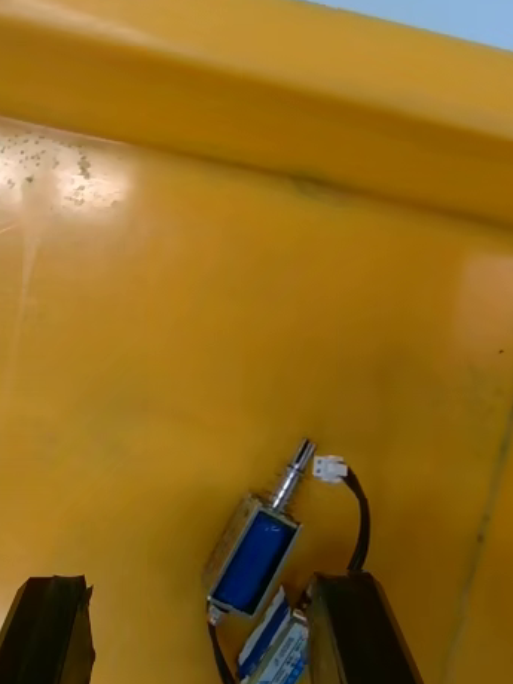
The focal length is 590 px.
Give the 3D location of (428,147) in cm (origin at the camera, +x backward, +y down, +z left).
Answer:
(-12.1, -4.0, -3.5)

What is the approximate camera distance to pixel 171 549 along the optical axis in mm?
178

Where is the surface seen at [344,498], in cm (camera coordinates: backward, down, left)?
(-18.3, 4.8, -2.6)

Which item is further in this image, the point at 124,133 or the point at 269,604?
the point at 269,604

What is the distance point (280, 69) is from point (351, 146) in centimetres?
3.5

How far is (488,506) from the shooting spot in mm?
190

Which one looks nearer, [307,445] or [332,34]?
[332,34]

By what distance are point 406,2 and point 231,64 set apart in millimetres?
97

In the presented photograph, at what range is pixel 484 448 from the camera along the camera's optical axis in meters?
0.19

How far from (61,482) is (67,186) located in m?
0.09

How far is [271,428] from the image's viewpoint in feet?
0.58

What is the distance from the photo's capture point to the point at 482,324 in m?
0.18

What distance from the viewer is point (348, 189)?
168mm

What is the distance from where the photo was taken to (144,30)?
9.6 cm

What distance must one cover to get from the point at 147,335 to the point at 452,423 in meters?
0.10

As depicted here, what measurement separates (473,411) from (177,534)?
9.7 centimetres

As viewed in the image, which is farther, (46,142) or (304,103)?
(46,142)

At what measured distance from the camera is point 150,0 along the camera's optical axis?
9.5cm

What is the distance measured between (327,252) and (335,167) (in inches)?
1.14

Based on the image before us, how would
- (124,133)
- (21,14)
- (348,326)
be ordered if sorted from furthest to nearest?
(348,326), (124,133), (21,14)

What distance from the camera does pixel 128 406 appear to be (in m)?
0.17

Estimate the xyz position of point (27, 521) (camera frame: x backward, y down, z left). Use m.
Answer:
(-0.170, 0.053, 0.068)

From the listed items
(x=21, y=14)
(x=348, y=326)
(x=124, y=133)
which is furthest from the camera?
(x=348, y=326)
